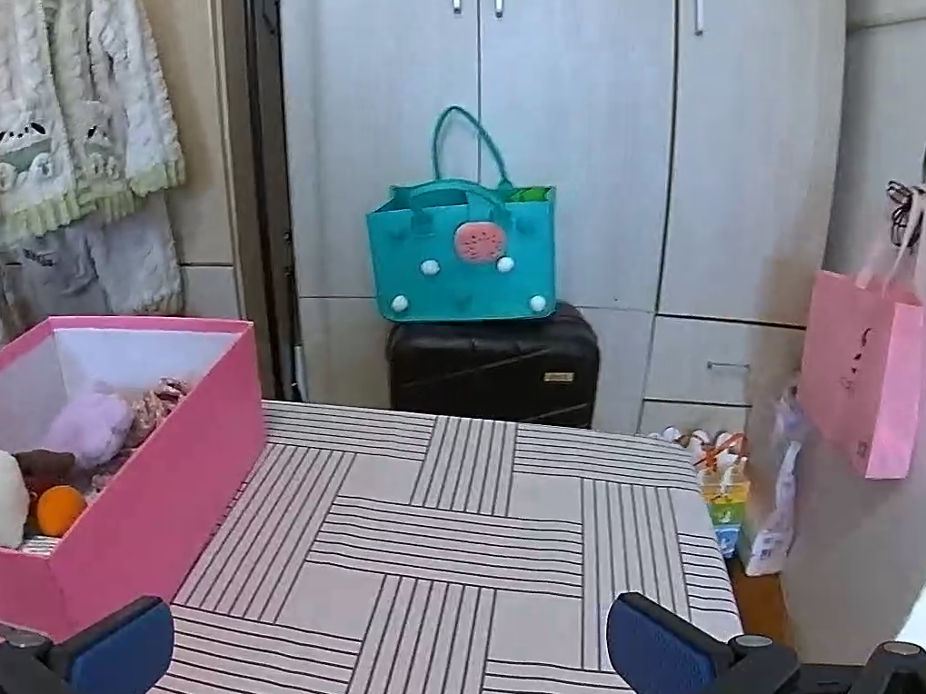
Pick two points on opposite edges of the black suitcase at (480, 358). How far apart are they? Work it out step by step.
Real span ≈ 33.6 cm
Edges: (386, 351), (598, 367)
Span in pixels = √((598 - 386)² + (367 - 351)²) = 213 px
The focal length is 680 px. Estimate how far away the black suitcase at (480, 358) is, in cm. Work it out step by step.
Depth = focal length · real span / span in pixels = 680 · 33.6 / 213 = 107.3 cm
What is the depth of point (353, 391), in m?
1.349
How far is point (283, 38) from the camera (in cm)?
100.7
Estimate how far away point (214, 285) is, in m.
1.375
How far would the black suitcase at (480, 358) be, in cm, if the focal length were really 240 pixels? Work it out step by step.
Depth = focal length · real span / span in pixels = 240 · 33.6 / 213 = 37.9 cm
